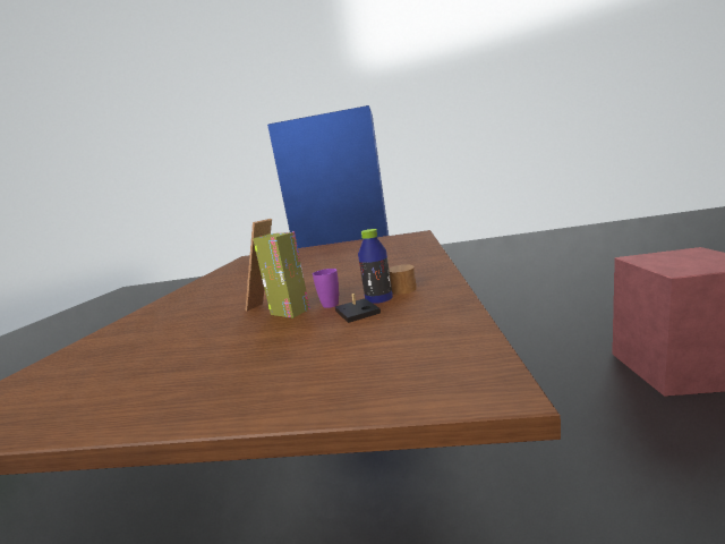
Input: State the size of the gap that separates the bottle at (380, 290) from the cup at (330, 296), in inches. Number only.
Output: 1.8
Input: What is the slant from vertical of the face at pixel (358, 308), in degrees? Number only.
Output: 86
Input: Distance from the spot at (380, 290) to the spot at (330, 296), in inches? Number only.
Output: 3.9
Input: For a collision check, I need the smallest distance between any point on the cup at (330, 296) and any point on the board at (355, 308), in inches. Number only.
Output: 1.0
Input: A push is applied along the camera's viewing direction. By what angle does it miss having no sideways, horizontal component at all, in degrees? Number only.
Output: 76
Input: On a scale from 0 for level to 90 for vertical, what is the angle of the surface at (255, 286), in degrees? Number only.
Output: 64
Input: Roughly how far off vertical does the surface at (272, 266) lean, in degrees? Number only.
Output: 0
